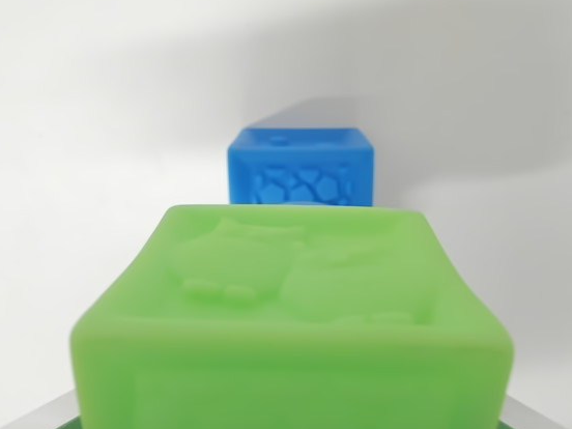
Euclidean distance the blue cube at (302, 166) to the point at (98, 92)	10.6 cm
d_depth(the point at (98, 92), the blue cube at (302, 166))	4.4 cm
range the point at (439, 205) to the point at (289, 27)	10.6 cm
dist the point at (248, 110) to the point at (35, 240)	12.2 cm
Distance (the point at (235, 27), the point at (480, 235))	14.8 cm
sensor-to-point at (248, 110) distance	23.8 cm
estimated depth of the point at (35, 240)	26.0 cm
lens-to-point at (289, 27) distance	22.7 cm
